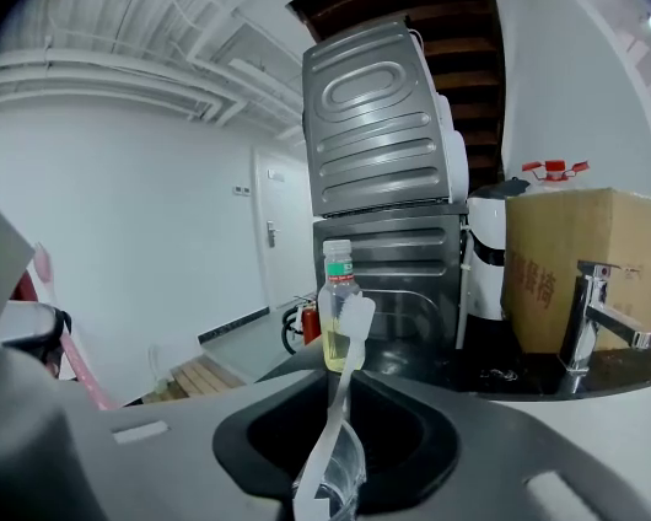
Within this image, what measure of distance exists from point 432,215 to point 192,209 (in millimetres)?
2016

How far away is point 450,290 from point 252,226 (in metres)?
2.173

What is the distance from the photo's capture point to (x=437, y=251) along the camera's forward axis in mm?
490

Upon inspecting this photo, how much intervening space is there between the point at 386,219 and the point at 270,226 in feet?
6.767

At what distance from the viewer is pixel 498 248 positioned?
2.663 feet

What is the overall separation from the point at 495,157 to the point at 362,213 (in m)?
2.017

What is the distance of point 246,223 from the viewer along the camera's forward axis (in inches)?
83.40

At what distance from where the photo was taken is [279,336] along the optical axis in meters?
1.680

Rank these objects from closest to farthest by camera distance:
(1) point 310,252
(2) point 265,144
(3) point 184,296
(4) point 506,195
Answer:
(4) point 506,195 → (3) point 184,296 → (2) point 265,144 → (1) point 310,252

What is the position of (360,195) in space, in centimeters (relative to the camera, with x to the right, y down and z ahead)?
(11.4, -21.7, 60.2)

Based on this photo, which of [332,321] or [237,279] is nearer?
[332,321]

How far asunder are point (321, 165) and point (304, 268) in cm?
226.6

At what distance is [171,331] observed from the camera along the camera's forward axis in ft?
4.600

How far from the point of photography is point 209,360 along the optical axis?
1428 mm

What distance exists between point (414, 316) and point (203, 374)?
64.59 inches

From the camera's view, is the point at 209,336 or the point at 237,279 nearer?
the point at 209,336

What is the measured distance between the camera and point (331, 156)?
2.107ft

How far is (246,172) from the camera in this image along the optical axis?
2.097m

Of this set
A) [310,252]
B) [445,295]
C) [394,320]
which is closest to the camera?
[445,295]

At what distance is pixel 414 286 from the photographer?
0.541 m

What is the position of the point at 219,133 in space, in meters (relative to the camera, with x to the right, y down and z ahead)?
(-1.208, -1.444, 1.783)

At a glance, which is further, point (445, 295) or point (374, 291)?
point (374, 291)

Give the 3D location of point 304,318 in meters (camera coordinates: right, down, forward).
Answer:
(-0.123, 0.323, 0.999)
